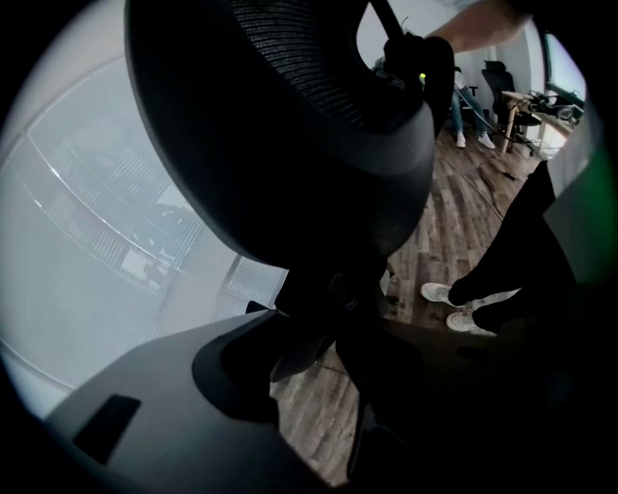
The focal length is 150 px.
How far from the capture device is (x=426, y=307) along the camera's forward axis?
0.757 meters

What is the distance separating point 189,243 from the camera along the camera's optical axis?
2.459 ft

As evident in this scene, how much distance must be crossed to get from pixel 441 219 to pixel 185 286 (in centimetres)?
193.9

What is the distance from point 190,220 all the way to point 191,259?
23.8 centimetres

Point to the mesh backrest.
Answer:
[307,54]

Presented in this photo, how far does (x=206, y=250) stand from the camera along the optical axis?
812 millimetres

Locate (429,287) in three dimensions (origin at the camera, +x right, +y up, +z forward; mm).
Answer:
(806, -283, 787)

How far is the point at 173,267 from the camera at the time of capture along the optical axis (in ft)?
2.194

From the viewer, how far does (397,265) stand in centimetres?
99.7

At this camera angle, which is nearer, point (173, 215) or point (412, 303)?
point (173, 215)

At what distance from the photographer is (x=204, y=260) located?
31.62 inches

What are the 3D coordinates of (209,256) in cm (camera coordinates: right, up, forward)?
(-63.5, -7.4, 82.9)

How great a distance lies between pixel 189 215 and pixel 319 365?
1.342 metres

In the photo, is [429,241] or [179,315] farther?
[429,241]

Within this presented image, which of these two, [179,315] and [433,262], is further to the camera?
[433,262]

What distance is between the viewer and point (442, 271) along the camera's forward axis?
801mm

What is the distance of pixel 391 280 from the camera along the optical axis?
968 mm

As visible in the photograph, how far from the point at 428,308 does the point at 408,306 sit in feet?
0.429
